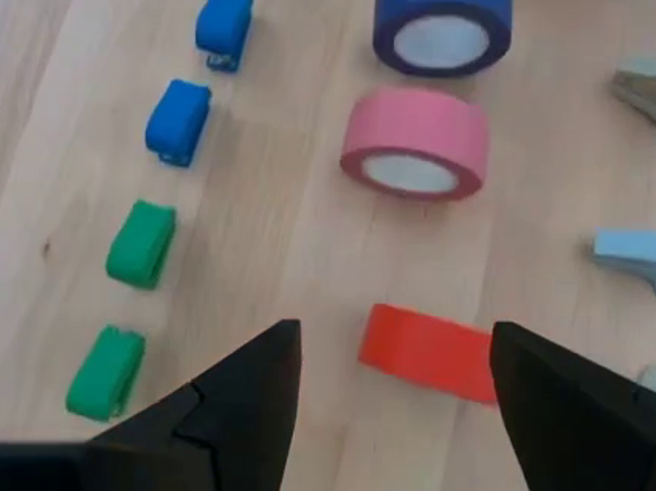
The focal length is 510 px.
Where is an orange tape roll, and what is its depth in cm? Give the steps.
Location: (421, 347)
Edge pixels: (424, 384), (444, 321)
Apparent size = √((444 − 424)² + (384 − 321)²) = 66 px
Physical size ≈ 2.3 cm
Depth = focal length × physical size ÷ apparent size = 510 × 2.3 ÷ 66 = 17.8 cm
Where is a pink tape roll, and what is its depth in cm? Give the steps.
Location: (416, 130)
Edge pixels: (345, 132), (488, 155)
Apparent size = √((488 − 345)² + (155 − 132)²) = 145 px
Physical size ≈ 5.7 cm
Depth = focal length × physical size ÷ apparent size = 510 × 5.7 ÷ 145 = 20.0 cm
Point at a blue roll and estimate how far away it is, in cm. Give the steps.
Location: (441, 19)
Edge pixels: (374, 29), (510, 29)
Apparent size = 510 − 374 = 136 px
Physical size ≈ 5.7 cm
Depth = focal length × physical size ÷ apparent size = 510 × 5.7 ÷ 136 = 21.4 cm
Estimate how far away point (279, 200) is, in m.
0.243
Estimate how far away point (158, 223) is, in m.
0.222
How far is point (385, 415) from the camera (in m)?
0.231
